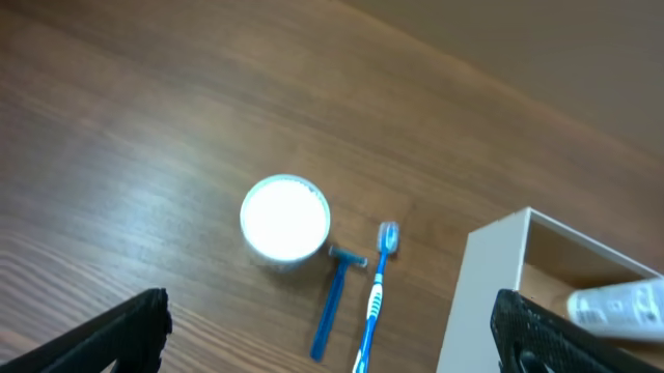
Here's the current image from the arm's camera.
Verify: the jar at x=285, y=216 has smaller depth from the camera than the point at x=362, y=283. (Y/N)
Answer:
Y
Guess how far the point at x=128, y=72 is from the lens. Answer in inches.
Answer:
about 16.3 in
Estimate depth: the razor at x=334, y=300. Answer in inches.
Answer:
about 14.0 in
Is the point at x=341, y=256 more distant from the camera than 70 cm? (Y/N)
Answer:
N
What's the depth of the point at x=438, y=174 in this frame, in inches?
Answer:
about 18.0 in
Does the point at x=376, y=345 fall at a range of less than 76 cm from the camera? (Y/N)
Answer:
Y
